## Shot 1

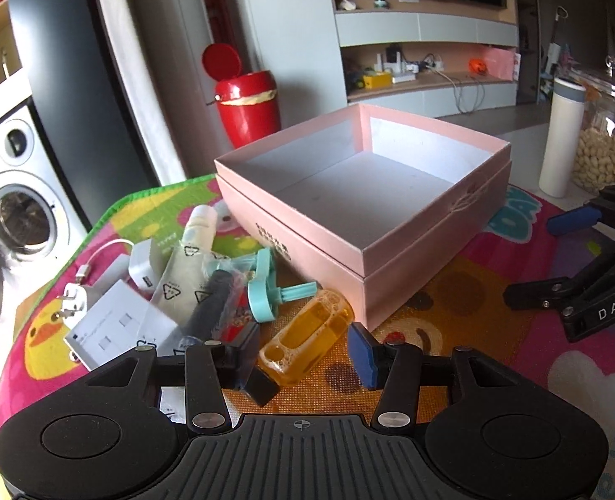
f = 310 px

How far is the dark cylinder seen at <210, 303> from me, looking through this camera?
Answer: 7.8 inches
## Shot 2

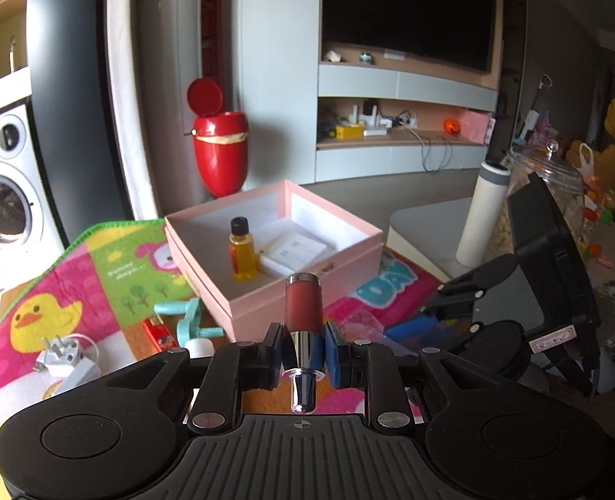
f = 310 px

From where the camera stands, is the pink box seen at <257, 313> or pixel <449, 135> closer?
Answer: the pink box seen at <257, 313>
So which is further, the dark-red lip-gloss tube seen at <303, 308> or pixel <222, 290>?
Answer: pixel <222, 290>
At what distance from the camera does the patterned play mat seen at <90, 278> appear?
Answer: 14.6 inches
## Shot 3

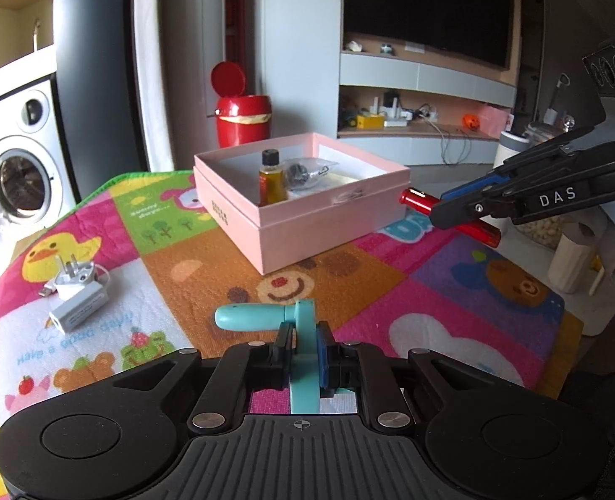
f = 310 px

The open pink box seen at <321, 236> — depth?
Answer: 12.1 inches
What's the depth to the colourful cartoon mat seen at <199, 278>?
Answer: 11.3 inches
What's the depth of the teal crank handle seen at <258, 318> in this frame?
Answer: 6.3 inches
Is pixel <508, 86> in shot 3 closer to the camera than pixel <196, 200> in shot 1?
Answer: nope
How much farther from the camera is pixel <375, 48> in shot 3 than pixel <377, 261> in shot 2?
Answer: 51.8 inches
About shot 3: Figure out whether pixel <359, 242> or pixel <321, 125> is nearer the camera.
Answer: pixel <359, 242>
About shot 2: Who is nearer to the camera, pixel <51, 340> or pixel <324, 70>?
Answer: pixel <51, 340>
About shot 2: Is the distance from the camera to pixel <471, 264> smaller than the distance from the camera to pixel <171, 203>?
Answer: yep
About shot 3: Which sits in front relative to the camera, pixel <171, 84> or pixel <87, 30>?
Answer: pixel <87, 30>
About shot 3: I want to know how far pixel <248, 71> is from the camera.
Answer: 61.7 inches
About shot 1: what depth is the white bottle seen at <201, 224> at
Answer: 10.8 inches
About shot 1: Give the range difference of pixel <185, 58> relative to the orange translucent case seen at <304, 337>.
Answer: 35.3 inches
